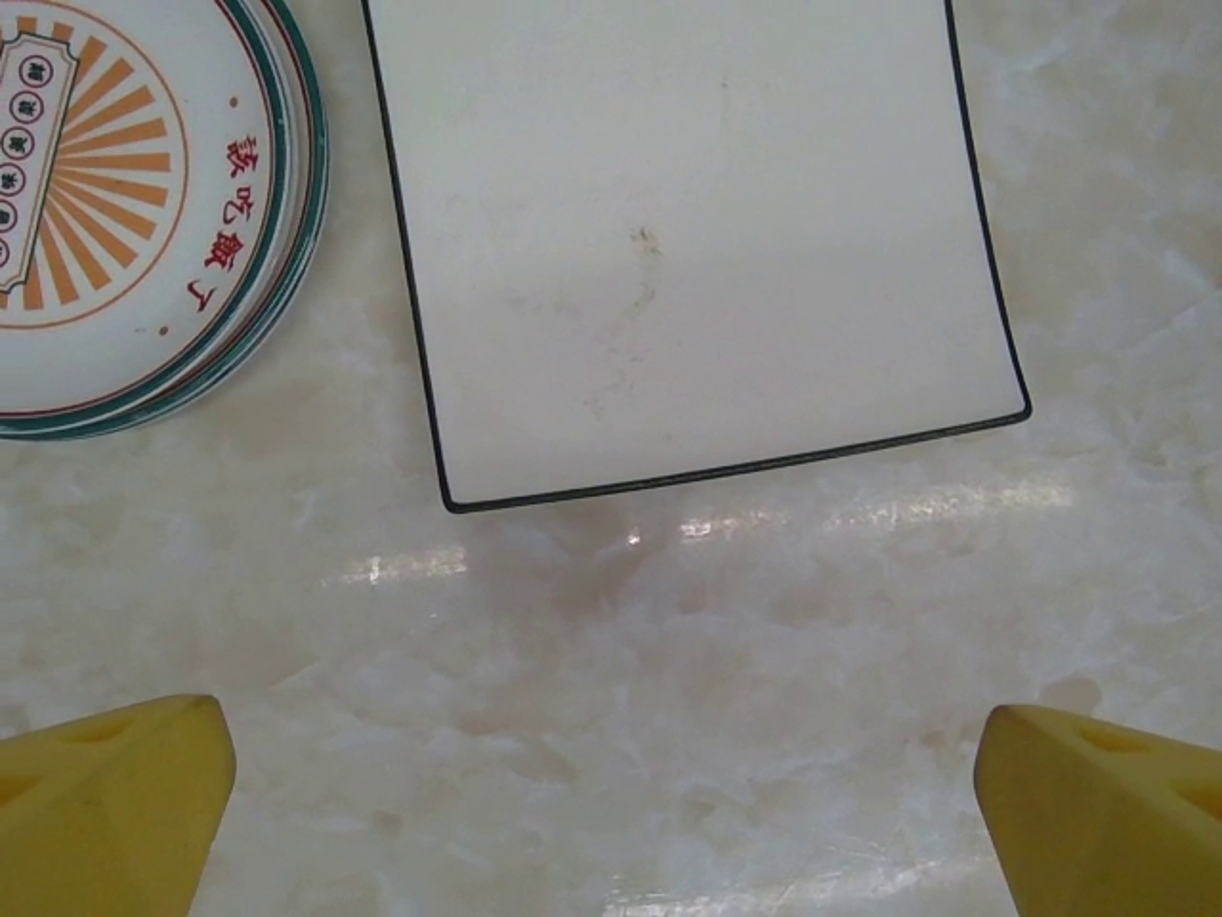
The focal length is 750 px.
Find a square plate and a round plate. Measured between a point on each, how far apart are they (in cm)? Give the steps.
Square plate: at (697, 249), depth ≈ 29.2 cm
Round plate: at (146, 234), depth ≈ 25.7 cm
Offset in the image plane ≈ 19.5 cm
Depth offset = 29.2 - 25.7 = 3.5 cm
Total distance = √(offset in the image plane² + depth offset²) = √(19.5² + 3.5²) = 19.8 cm
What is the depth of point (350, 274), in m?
0.288
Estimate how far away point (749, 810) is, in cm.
29.4
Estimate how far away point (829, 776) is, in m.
0.295
